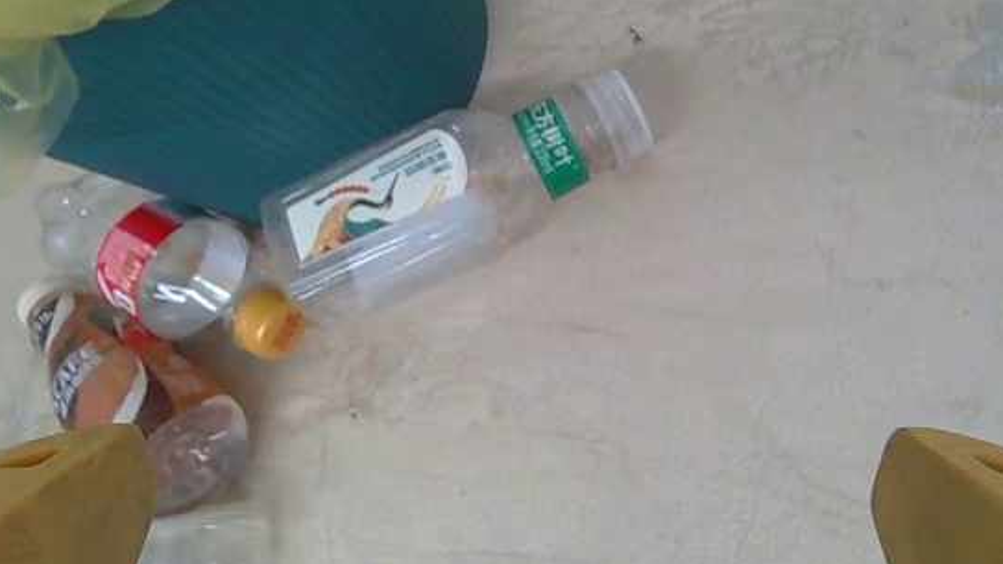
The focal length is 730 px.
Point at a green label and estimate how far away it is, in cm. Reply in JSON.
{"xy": [542, 128], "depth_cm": 29.8}
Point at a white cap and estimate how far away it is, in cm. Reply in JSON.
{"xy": [45, 287], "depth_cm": 38.8}
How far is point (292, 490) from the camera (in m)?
0.330
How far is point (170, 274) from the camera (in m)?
0.328
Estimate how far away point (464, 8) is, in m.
0.349
